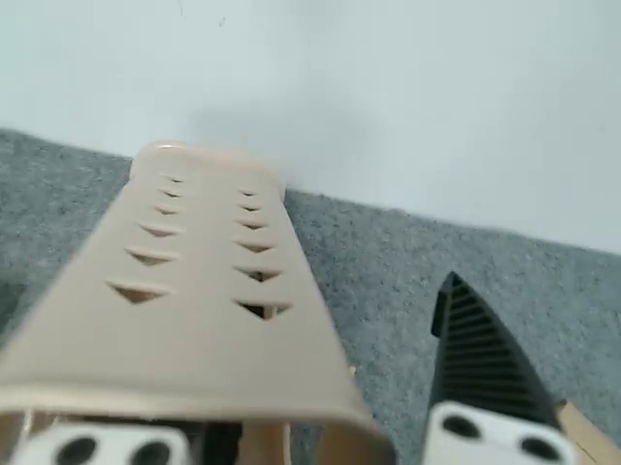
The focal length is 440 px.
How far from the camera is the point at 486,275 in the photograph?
1.206 ft

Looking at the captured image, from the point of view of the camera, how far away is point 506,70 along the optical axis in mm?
291

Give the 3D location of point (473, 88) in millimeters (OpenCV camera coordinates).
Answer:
(114, -102, 305)

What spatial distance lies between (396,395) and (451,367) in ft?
0.62

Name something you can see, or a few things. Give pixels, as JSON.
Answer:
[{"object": "slotted basket", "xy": [195, 282]}]

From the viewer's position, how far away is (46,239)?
286 millimetres

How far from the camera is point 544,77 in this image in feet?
0.96

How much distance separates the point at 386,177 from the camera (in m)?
0.37

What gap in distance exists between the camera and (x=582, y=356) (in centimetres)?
35.2

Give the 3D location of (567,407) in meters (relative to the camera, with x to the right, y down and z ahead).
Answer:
(0.184, 0.122, 0.313)

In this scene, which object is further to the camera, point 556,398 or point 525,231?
point 525,231

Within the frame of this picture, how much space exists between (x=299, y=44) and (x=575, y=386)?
324 mm

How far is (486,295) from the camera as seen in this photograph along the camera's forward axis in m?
0.36

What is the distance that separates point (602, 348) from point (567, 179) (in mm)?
142

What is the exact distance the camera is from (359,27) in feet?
0.91

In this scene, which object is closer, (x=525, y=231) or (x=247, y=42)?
(x=247, y=42)

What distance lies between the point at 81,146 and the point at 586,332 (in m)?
0.43
